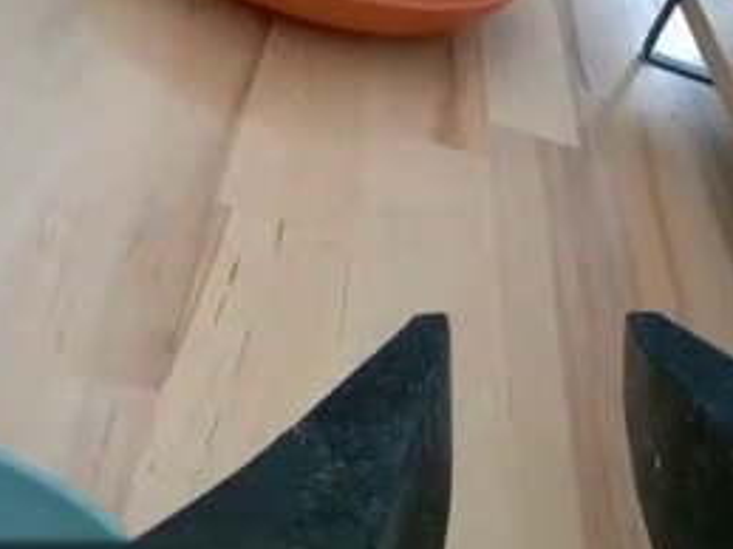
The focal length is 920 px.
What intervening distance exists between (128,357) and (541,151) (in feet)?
0.611

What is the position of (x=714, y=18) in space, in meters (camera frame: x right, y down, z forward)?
(0.160, -0.117, 0.396)

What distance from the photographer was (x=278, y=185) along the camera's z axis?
0.967ft

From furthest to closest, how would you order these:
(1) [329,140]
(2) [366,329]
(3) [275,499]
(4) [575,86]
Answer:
(4) [575,86], (1) [329,140], (2) [366,329], (3) [275,499]

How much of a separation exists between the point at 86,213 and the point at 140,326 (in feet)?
0.138

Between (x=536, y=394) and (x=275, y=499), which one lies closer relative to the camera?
(x=275, y=499)

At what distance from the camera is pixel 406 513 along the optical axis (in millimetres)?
71

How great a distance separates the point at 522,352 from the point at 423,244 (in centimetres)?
4.8

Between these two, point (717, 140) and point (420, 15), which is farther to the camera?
point (717, 140)

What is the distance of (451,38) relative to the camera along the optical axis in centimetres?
39.7

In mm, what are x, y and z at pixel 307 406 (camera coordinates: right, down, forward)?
(-14, 33, 239)

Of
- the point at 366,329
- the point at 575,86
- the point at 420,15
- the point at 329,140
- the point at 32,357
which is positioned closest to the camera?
the point at 32,357

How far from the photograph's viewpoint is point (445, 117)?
351mm

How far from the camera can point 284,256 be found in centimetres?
27.4

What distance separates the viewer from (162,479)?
21.5cm

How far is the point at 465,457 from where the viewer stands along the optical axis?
24.3cm

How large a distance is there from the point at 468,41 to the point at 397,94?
2.67 inches

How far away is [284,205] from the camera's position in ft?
0.949

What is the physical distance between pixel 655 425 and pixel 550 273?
0.215 metres

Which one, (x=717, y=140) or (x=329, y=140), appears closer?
(x=329, y=140)

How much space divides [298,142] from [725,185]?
7.46 inches

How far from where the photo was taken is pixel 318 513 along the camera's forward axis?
63 millimetres

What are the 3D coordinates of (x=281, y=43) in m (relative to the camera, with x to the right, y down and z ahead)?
(-0.032, -0.089, 0.352)
